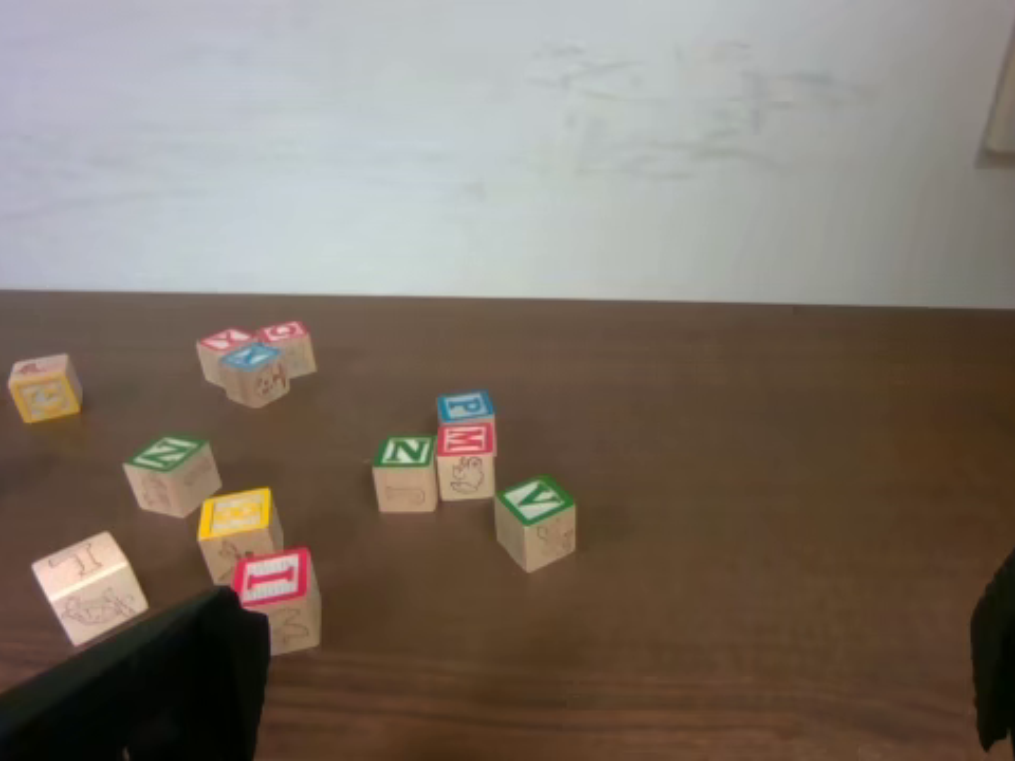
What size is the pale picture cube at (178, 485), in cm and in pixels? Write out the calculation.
Actual size ~ 4.4 cm
Opposite edges: (158, 438), (189, 512)
Size in the image = sqrt((189 - 158)**2 + (512 - 438)**2) = 80 px
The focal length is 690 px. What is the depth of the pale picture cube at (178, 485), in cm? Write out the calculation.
Distance from the camera = focal length * actual size / size in the image = 690 * 4.4 / 80 = 38.0 cm
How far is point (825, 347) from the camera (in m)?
0.56
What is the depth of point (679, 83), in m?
0.54
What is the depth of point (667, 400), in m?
0.48
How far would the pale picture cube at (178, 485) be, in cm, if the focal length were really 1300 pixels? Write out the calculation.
Distance from the camera = focal length * actual size / size in the image = 1300 * 4.4 / 80 = 71.5 cm
